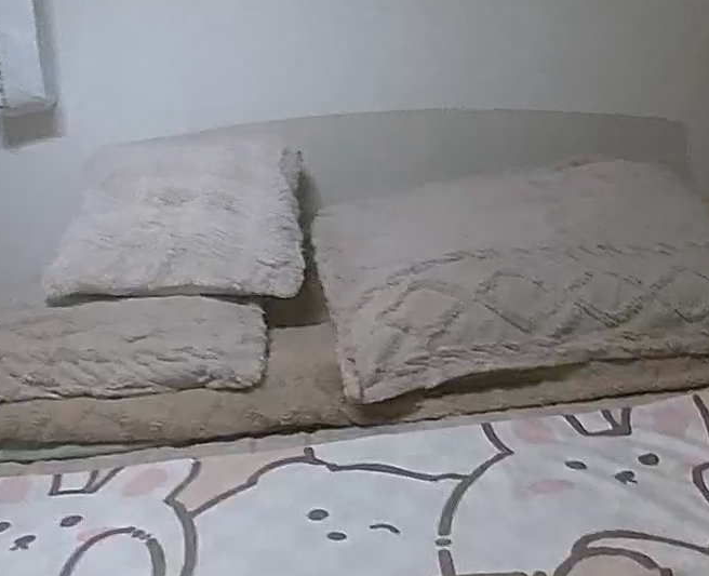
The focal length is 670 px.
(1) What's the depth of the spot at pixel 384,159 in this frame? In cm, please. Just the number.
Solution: 122.1
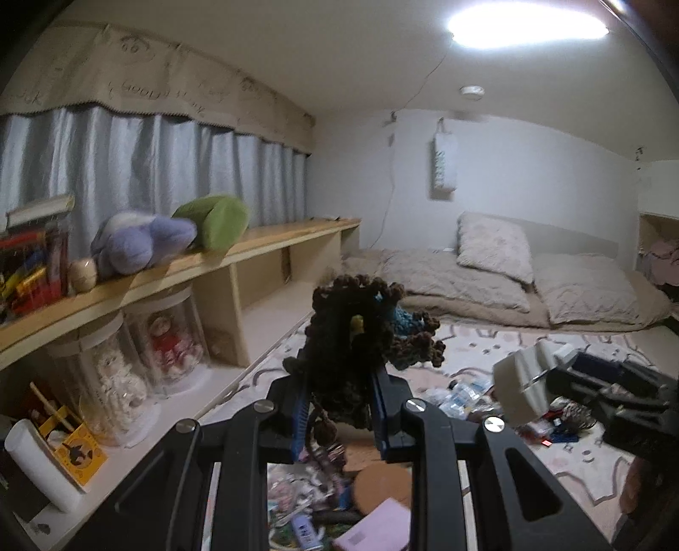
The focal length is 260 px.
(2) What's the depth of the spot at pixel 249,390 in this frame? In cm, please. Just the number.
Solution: 49.8
